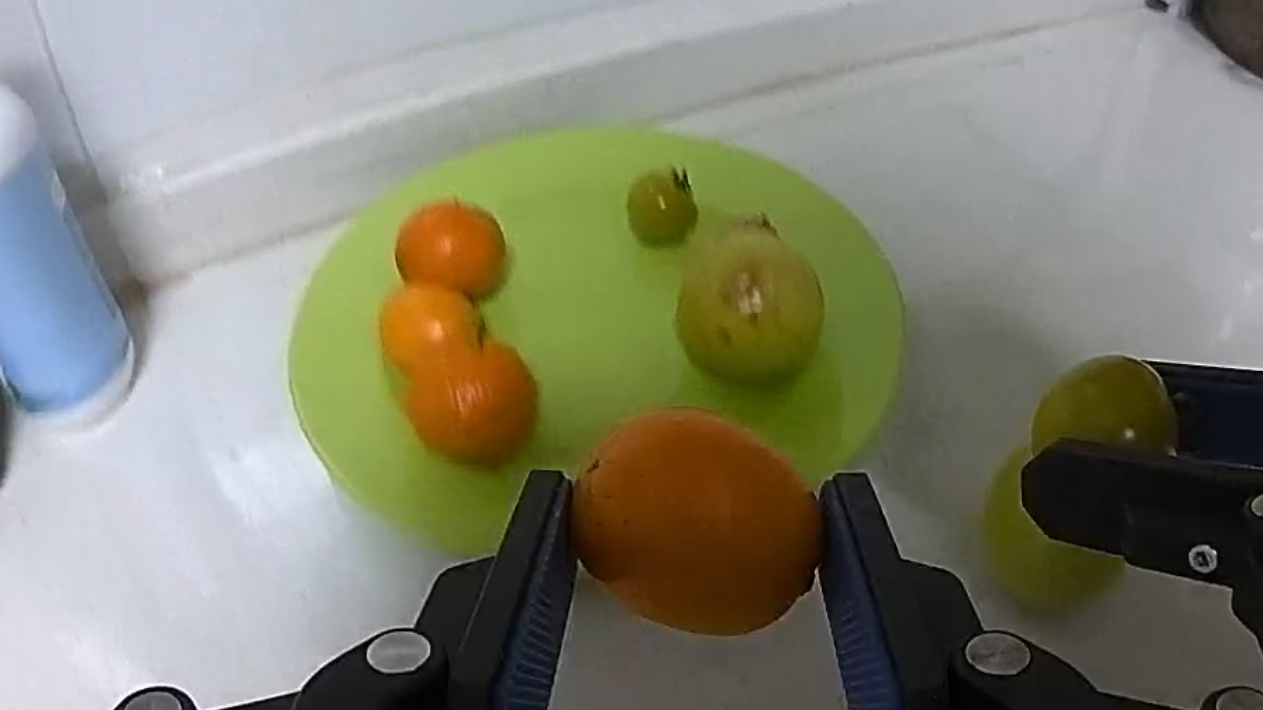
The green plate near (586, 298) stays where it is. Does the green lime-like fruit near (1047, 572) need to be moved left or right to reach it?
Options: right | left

left

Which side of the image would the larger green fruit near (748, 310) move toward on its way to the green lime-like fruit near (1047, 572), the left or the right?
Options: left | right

right

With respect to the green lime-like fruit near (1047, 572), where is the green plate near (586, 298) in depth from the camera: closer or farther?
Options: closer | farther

farther

